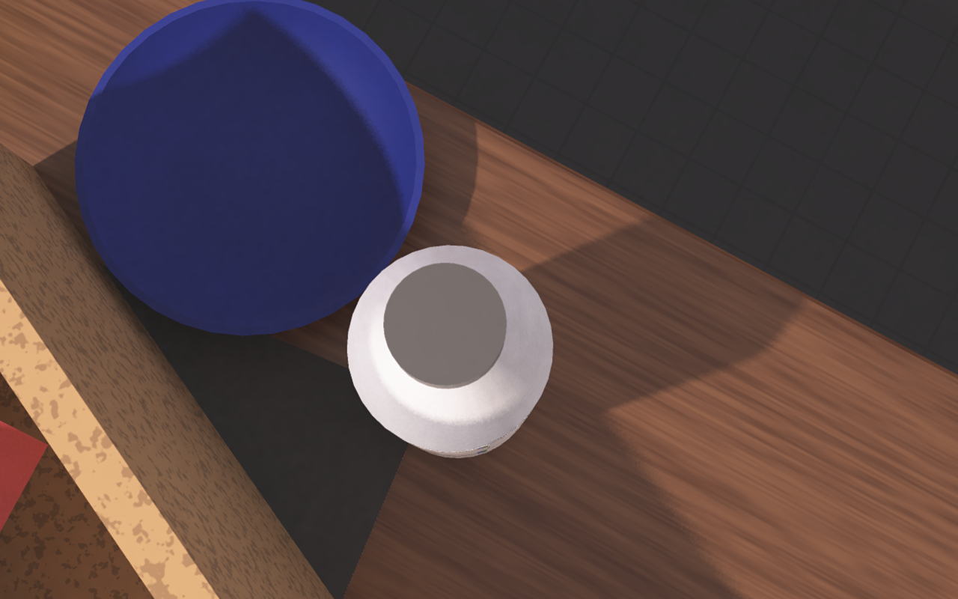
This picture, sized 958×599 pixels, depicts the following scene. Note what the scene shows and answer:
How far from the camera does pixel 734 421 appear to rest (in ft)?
1.678

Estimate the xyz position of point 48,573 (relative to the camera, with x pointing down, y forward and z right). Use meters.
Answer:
(0.101, 0.500, -0.160)

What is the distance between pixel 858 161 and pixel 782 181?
0.074 metres

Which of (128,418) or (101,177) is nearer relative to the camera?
(128,418)

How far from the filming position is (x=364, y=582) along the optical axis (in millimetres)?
504

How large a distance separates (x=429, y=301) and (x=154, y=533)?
9.1cm

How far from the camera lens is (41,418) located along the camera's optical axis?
1.119 feet

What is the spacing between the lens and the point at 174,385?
0.487 meters

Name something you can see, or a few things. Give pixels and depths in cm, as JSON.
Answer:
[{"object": "bowl", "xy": [249, 165], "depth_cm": 52.0}]

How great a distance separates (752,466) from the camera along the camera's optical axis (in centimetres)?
50.9

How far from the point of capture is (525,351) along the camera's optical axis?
0.365 metres

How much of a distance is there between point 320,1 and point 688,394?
0.872 meters

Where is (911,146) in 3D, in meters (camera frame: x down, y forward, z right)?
(-0.144, 1.271, 0.407)

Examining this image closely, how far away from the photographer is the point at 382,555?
1.657ft

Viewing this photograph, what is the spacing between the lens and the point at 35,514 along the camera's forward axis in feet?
1.650

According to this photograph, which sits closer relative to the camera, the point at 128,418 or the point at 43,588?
the point at 128,418

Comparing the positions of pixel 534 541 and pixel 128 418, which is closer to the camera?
pixel 128 418

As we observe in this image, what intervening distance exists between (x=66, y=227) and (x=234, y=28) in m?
0.098
